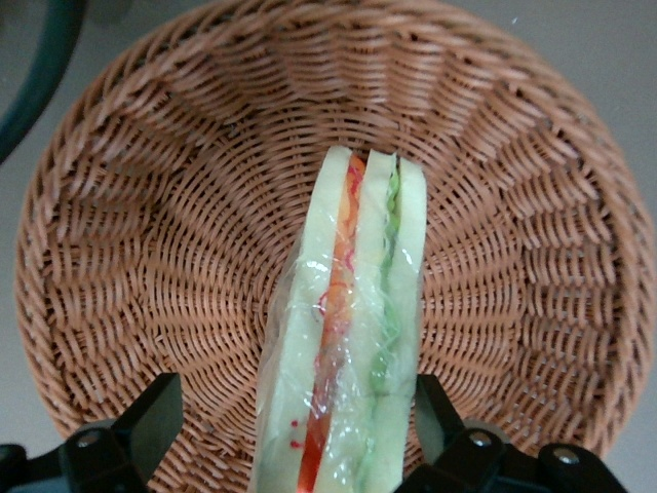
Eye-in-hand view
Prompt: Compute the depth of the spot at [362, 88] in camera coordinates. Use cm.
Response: 19.0 cm

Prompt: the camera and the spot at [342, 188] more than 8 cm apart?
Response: Yes

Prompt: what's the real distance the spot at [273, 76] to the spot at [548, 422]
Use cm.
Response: 21.8 cm

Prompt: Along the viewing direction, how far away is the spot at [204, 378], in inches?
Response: 9.3 in

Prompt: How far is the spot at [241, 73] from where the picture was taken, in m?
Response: 0.178 m

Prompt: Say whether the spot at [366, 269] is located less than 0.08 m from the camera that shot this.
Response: No

